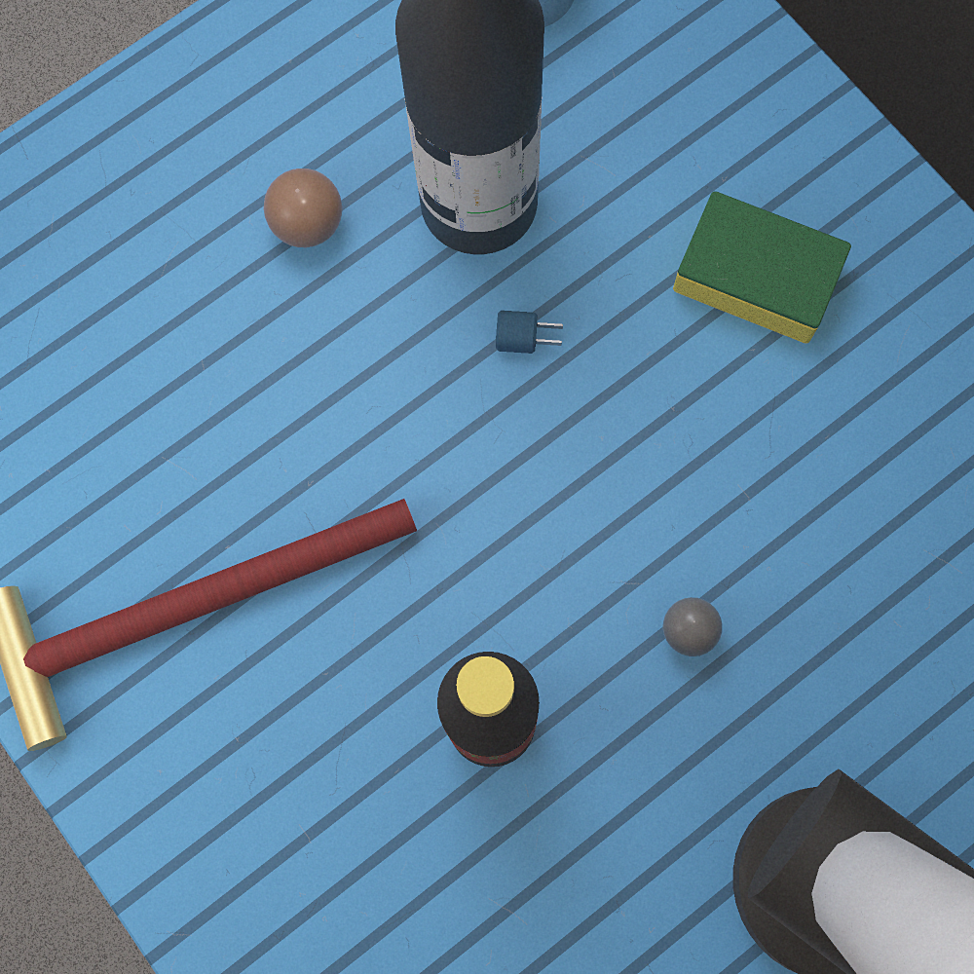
Where along the depth axis is the hammer at 167,614, counting from the camera in cm? No need to be exact.
Answer: 96cm
What's the range from the camera to the bottle at 489,708 in cm? No need to be exact.
Answer: 74cm
What depth does the camera see the sponge at 761,267 at in cm? No need to be exact.
Answer: 100cm
Give me the depth of the ball at 303,207. Answer in cm. No need to be exact.
Answer: 100cm
From this vantage point, how far off is the spot at pixel 544,333 in cm? No need to be exact.
Answer: 103cm
